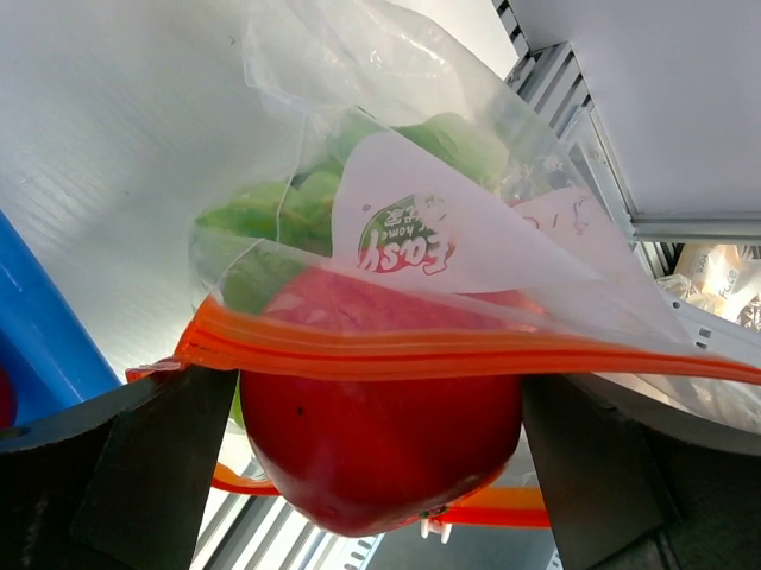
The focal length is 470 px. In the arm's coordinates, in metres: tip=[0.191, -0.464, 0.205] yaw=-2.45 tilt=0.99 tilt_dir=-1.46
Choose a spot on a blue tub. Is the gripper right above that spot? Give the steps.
Blue tub: pixel (35, 343)
Where the gripper would land: (376, 349)
Offset right in the picture ≈ -0.086 m
Offset up in the picture ≈ 0.001 m
Picture right, in the arm's axes = (cos(yaw), sin(yaw)) = (cos(-2.45), sin(-2.45)) = (-0.770, -0.638)
Picture up, in the arm's axes = (-sin(yaw), cos(yaw)) = (0.638, -0.770)
Move = offset right * picture right + offset up * picture up = -0.086 * (-0.770, -0.638) + 0.001 * (0.638, -0.770) = (0.067, 0.054) m
New position = tip + move = (0.191, -0.464) + (0.067, 0.054) = (0.258, -0.410) m
Distance to move = sqrt(0.067^2 + 0.054^2) = 0.086 m
Lined up (within 0.02 m)? 0.086 >= 0.02, so no
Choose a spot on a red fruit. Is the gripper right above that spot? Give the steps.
Red fruit: pixel (381, 450)
Where the gripper would land: (376, 349)
Offset right in the picture ≈ -0.030 m
Offset up in the picture ≈ -0.011 m
Picture right, in the arm's axes = (cos(yaw), sin(yaw)) = (cos(-2.45), sin(-2.45)) = (-0.770, -0.638)
Picture up, in the arm's axes = (-sin(yaw), cos(yaw)) = (0.638, -0.770)
Move = offset right * picture right + offset up * picture up = -0.030 * (-0.770, -0.638) + (-0.011) * (0.638, -0.770) = (0.016, 0.028) m
New position = tip + move = (0.191, -0.464) + (0.016, 0.028) = (0.207, -0.436) m
Distance to move = sqrt(0.016^2 + 0.028^2) = 0.032 m
Lined up (within 0.02 m)? 0.032 >= 0.02, so no
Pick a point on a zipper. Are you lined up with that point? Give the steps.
Zipper: pixel (476, 355)
Where the gripper would land: (376, 349)
Offset right in the picture ≈ -0.017 m (measured parallel to the ground, though from here the point appears right of the landing spot)
Offset up in the picture ≈ 0.010 m
Picture right, in the arm's axes = (cos(yaw), sin(yaw)) = (cos(-2.45), sin(-2.45)) = (-0.770, -0.638)
Picture up, in the arm's axes = (-sin(yaw), cos(yaw)) = (0.638, -0.770)
Move = offset right * picture right + offset up * picture up = -0.017 * (-0.770, -0.638) + 0.010 * (0.638, -0.770) = (0.019, 0.003) m
New position = tip + move = (0.191, -0.464) + (0.019, 0.003) = (0.210, -0.461) m
Distance to move = sqrt(0.019^2 + 0.003^2) = 0.019 m
Lined up (within 0.02 m)? 0.019 < 0.02, so yes
